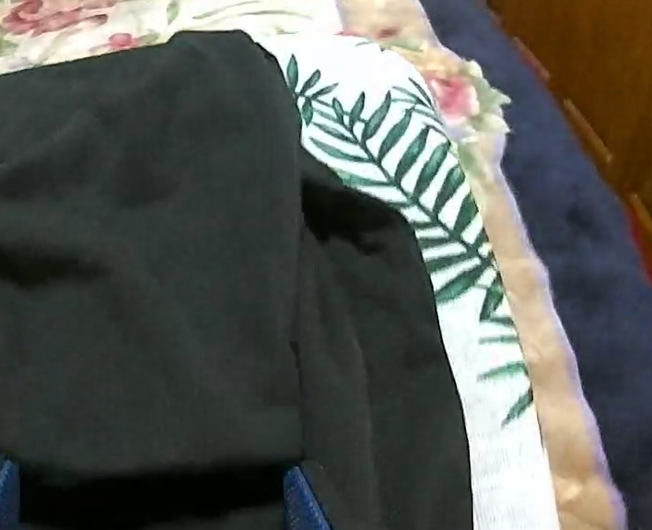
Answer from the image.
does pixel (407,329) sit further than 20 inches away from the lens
nope
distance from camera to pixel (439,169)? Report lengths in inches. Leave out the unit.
8
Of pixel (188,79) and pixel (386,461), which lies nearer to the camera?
pixel (386,461)
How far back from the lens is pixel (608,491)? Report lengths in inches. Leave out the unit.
15
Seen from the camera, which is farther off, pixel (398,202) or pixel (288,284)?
pixel (398,202)
